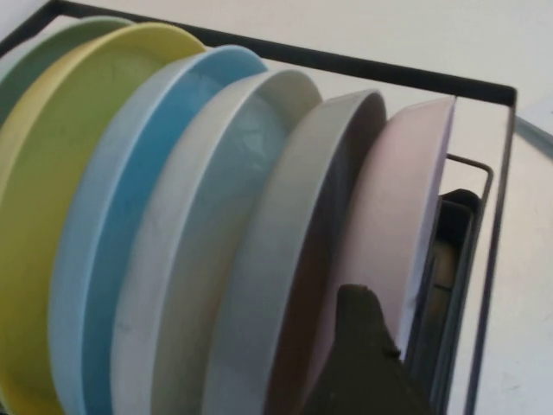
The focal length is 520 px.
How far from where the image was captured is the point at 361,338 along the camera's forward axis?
0.087 metres

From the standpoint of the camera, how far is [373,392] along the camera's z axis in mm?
68

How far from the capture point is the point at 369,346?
0.279 ft

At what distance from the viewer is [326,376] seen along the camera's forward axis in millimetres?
75

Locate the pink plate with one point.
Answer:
(406, 217)

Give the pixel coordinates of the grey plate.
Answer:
(294,260)

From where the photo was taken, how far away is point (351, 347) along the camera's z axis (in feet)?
0.273
